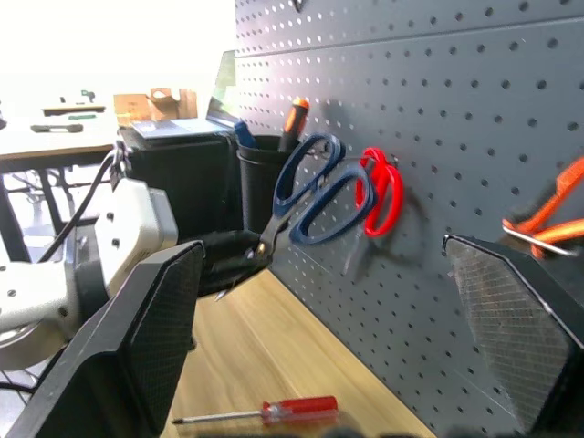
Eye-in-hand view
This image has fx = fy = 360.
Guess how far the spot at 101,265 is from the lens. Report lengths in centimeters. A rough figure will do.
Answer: 23 centimeters from the camera.
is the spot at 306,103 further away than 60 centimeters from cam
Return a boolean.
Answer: false
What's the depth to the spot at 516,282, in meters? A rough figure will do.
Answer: Somewhere near 0.07 meters.
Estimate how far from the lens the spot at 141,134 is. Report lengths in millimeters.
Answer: Estimated at 931 millimeters.
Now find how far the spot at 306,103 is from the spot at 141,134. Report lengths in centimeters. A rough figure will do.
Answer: They're about 64 centimeters apart.
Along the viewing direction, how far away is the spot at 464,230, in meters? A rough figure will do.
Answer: Maybe 0.29 meters.
